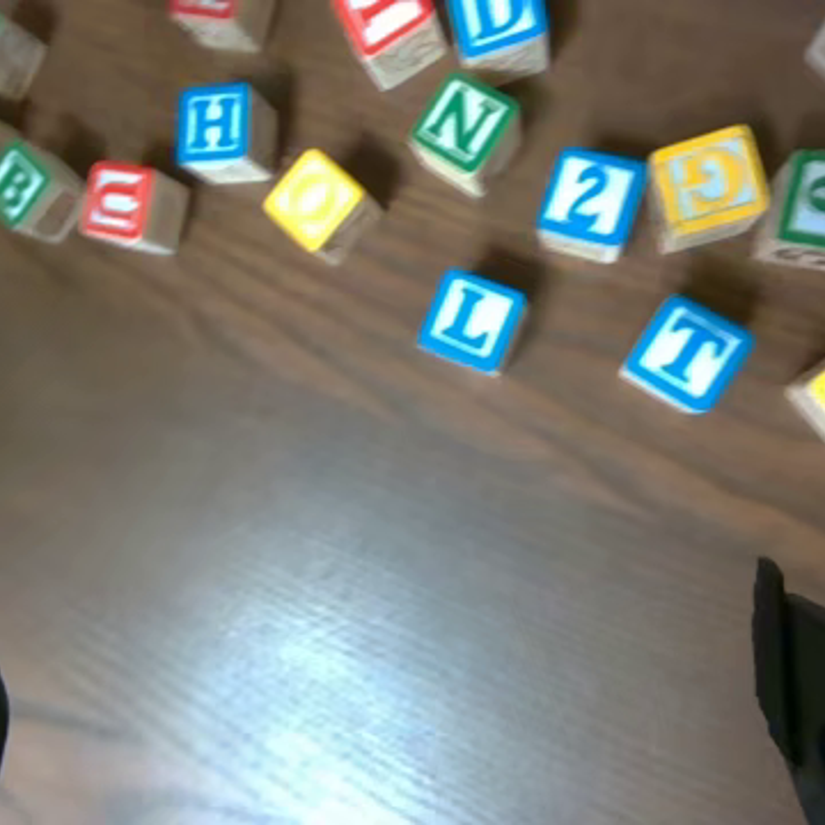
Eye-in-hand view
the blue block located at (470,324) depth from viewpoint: 26.6 cm.
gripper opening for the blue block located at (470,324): 2.9 cm.
